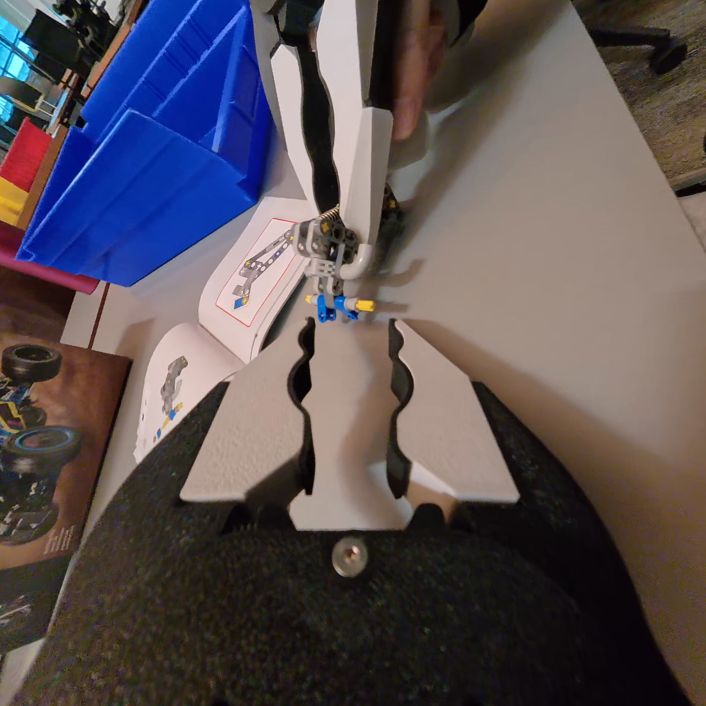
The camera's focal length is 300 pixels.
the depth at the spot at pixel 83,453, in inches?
11.3 in, roughly.
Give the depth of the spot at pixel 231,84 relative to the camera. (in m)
About 0.251 m from the camera.
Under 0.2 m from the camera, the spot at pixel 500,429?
yes
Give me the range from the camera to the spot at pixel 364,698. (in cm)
About 3.7 cm from the camera.
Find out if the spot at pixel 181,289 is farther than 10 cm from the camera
yes
